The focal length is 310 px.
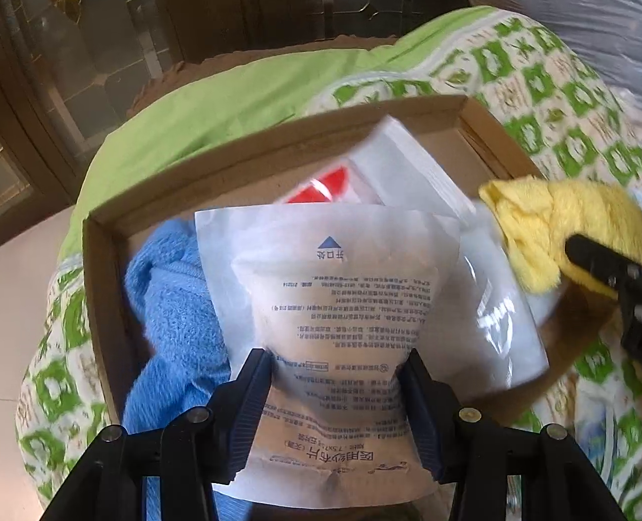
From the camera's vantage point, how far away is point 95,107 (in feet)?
2.370

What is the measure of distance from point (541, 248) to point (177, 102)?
1.131ft

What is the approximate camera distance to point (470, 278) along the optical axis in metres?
0.146

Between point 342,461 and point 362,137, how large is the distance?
20.0 cm

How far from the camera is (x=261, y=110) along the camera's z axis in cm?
25.3

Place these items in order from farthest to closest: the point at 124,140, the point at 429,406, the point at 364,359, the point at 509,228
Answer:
the point at 124,140, the point at 509,228, the point at 364,359, the point at 429,406

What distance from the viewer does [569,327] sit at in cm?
15.9

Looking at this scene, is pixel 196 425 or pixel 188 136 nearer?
pixel 196 425

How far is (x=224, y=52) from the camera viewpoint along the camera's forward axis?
71.4 cm

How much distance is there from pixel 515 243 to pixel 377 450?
132 millimetres

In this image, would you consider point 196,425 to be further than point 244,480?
No

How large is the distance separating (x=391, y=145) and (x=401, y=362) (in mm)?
123

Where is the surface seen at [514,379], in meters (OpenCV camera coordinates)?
(0.104, 0.063, 0.133)

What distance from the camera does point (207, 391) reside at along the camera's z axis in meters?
0.121

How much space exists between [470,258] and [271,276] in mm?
102

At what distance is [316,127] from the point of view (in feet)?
0.627

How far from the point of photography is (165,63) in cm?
70.1

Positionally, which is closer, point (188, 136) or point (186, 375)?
point (186, 375)

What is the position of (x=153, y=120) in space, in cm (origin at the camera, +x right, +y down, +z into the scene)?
(-17.7, -15.0, 26.6)

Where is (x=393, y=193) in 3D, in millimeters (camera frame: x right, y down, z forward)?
(37, -35, 153)

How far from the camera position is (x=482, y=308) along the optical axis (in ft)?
0.467

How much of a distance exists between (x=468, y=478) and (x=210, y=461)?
2.42 inches

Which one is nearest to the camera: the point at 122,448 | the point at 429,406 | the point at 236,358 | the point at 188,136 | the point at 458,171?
the point at 122,448
